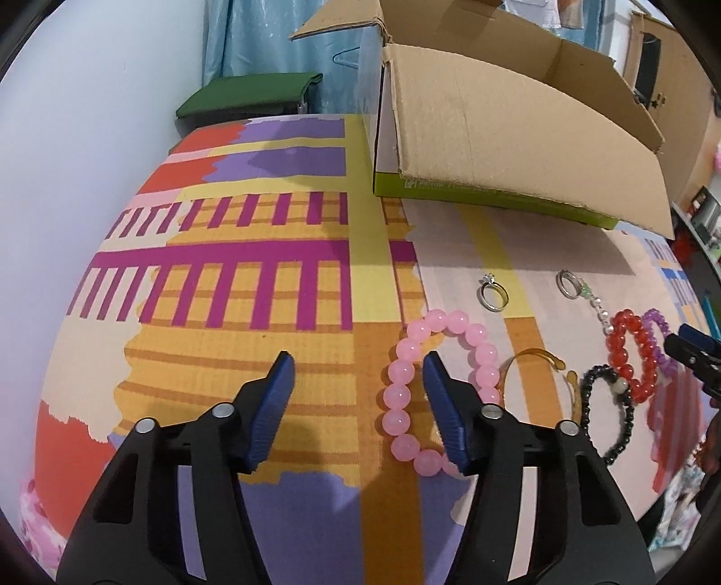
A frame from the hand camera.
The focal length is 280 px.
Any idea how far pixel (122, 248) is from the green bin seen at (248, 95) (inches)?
Close to 35 in.

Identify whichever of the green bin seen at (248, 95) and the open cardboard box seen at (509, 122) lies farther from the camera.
The green bin sits farther back.

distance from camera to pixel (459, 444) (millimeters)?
It's about 68 mm away.

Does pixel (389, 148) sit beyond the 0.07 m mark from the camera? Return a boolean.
true

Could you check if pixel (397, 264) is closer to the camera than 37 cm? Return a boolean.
true

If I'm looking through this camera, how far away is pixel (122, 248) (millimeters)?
It's 168 mm away.

